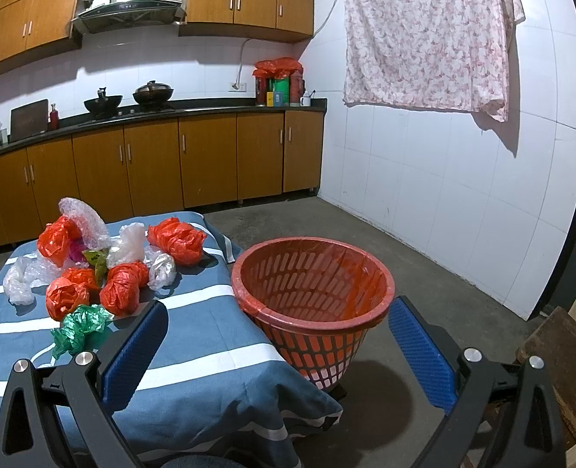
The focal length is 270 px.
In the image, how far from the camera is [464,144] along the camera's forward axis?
108.2 centimetres

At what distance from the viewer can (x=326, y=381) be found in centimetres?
44.4

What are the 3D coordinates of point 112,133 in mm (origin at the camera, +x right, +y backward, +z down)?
(-1110, -1321, -631)

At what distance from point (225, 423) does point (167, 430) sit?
66mm

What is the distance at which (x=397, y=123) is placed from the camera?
4.690 ft

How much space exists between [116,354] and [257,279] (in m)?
0.445

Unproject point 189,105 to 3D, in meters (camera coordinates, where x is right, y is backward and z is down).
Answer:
(-0.831, -1.947, -1.082)

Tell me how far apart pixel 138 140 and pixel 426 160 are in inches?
69.42

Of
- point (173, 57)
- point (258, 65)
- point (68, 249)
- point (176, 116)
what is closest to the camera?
point (68, 249)

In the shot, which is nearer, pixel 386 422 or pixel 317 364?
pixel 317 364

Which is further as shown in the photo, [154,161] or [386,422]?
[154,161]

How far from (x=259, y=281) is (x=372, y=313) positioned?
0.240 meters

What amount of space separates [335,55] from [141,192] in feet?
5.792

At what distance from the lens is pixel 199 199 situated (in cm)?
183.3

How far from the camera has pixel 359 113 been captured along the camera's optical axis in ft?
5.526

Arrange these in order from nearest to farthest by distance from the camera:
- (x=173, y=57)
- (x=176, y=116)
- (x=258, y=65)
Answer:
(x=176, y=116) → (x=173, y=57) → (x=258, y=65)

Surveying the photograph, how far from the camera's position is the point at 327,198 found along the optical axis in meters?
2.243

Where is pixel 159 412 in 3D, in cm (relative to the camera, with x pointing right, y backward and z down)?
(-12.5, -19.6, 17.9)

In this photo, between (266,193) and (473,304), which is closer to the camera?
(473,304)

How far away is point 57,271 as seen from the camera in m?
0.294

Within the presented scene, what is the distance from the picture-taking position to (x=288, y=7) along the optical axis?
1.614 metres

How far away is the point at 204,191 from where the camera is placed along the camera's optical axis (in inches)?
71.84

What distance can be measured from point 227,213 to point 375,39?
1634 millimetres
